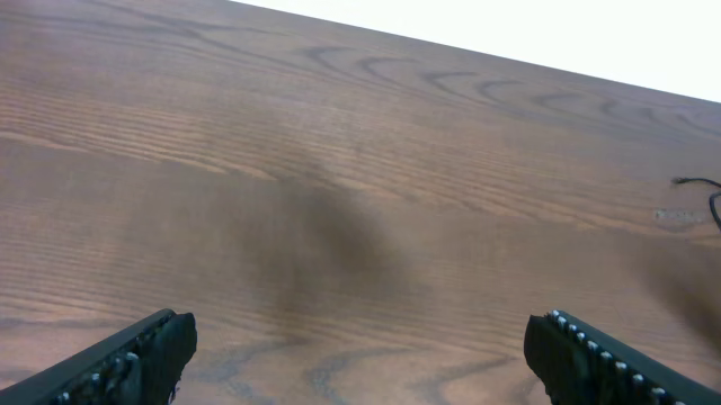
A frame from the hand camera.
(1) For this image, determine the depth of the point at (457, 313). Use a full sentence.
Solution: The z-distance from the camera to the point at (457, 313) is 40.7cm.
(2) Say how far the point at (457, 313) is from the point at (403, 255). Use a full sentence.
Solution: The segment joining the point at (457, 313) and the point at (403, 255) has a length of 8.7cm.
(3) What's the distance to the point at (510, 286) from the camera position? Use a full sentence.
Solution: The distance from the camera to the point at (510, 286) comes out to 43.6cm.
(4) The point at (533, 260) to the point at (510, 286), how far? Use a full sentence.
Solution: The distance from the point at (533, 260) to the point at (510, 286) is 5.3cm.
(5) how far away is the point at (171, 258) from the camera in this shot
Tell me briefly.
Solution: From the lens, the point at (171, 258) is about 38.0cm away.
(6) Please report the distance between the lens and the point at (326, 71). Use a full sentence.
Solution: From the viewpoint of this photo, the point at (326, 71) is 56.8cm away.
(7) How far is the point at (536, 153) from where the picture was taken? Use a full sentence.
Solution: Seen from the camera, the point at (536, 153) lies at a depth of 56.1cm.
